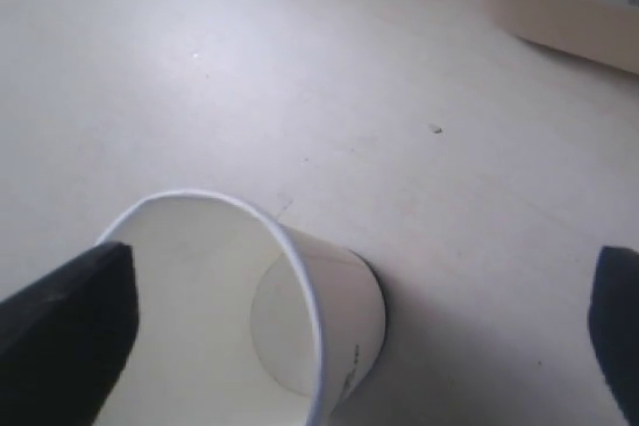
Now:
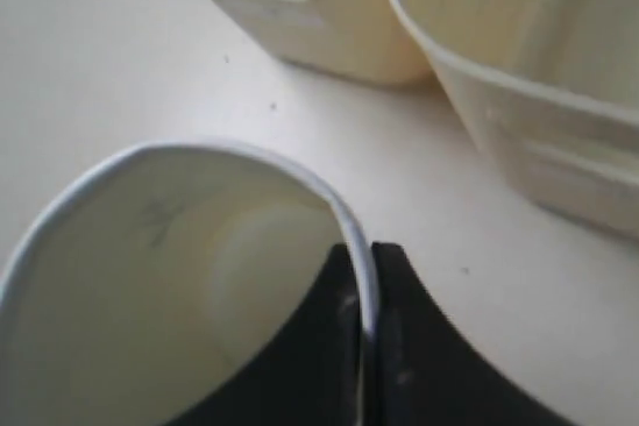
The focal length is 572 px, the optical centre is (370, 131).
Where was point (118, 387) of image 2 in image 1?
out of view
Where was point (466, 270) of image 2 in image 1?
[440, 135]
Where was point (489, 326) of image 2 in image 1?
[468, 202]
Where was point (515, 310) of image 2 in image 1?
[501, 181]
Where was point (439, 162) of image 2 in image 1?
[409, 0]
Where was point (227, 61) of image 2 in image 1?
out of view
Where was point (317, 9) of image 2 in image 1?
out of view
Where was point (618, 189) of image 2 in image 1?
out of view
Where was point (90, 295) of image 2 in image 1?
out of view
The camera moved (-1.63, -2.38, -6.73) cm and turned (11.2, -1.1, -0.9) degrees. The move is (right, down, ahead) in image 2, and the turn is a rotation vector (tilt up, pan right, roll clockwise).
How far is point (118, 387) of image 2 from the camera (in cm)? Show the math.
Match in image 1: out of view, so can't triangulate
Depth by eye ≈ 14.0 cm
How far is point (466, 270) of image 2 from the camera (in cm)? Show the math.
Match in image 1: (440, 135)
Lens distortion: small
Corrected for the turn = (440, 135) rotated by (-11.2, 1.1, 0.9) degrees = (452, 250)
Parallax in y = 250 - 270 = -20 px
Pixels from centre = 250 - 131 = 119 px
Depth = (focal length · move down - pixels from centre · move ahead) / parallax = (572 · (-2.38) - 119 · (-6.73)) / (-20) = (-1361.36 - (-800.87)) / (-20) = -560.49 / (-20) = 28.0 cm
